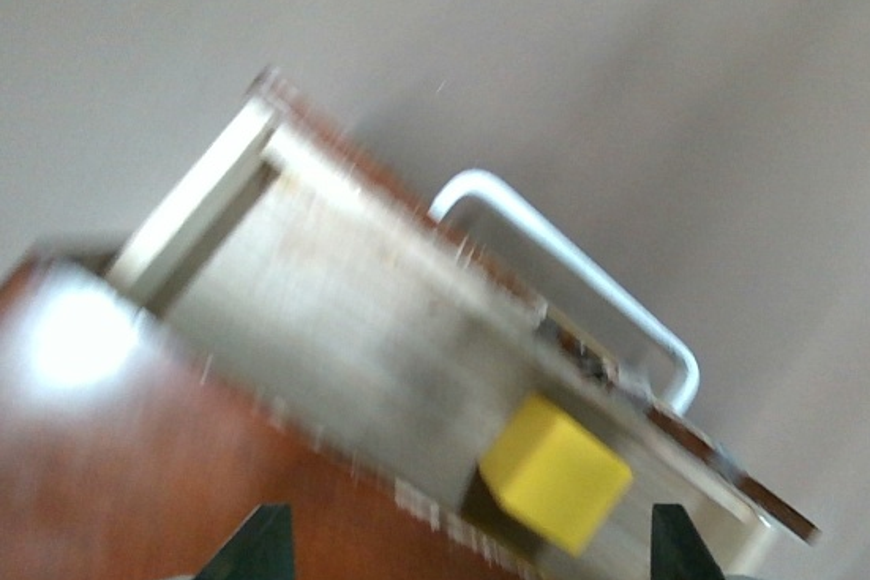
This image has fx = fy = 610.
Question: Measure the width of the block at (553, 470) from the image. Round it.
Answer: Just about 6 centimeters.

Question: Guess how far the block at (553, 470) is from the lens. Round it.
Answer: It's roughly 28 centimeters from the lens.

